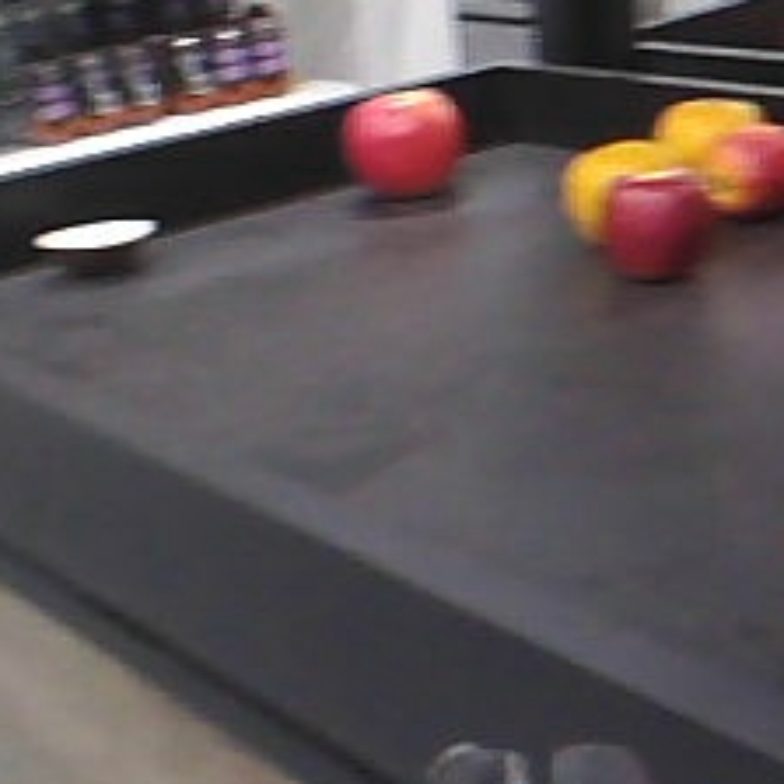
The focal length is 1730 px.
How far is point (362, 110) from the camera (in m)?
1.408
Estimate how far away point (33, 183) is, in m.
1.321
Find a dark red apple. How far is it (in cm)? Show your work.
Position in the image: (397, 141)
Opposite edges: (344, 143), (463, 143)
Apparent size = 463 - 344 = 119 px
True size ≈ 9.8 cm
Depth = focal length · true size / apparent size = 1730 · 9.8 / 119 = 142.5 cm
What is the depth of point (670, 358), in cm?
102.2
